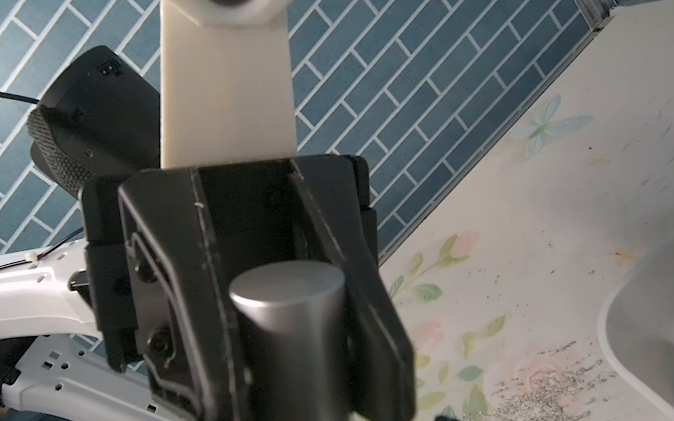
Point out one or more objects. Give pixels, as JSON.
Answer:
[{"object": "silver lipstick", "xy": [288, 328]}]

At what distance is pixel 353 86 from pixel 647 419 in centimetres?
51.6

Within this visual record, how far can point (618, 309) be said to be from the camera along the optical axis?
0.30 metres

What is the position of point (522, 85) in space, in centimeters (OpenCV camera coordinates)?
(32.1, -20.4, 72.0)

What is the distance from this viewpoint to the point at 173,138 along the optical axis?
4.67 inches

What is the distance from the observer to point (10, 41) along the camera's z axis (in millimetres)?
504

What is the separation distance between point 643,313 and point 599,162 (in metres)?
0.22

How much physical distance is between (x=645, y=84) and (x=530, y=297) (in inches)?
11.69

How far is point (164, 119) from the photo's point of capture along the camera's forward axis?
0.12 m

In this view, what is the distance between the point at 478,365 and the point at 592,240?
6.51 inches

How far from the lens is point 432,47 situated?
65.9cm

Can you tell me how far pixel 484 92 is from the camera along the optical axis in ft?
2.32

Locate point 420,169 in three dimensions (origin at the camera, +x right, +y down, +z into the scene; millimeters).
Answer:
(146, -67, 721)

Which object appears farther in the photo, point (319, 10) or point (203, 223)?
point (319, 10)

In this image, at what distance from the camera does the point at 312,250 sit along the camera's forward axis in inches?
4.49

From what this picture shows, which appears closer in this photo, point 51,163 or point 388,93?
point 51,163

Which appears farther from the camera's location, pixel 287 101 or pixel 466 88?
pixel 466 88

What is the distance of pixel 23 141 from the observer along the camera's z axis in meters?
0.54
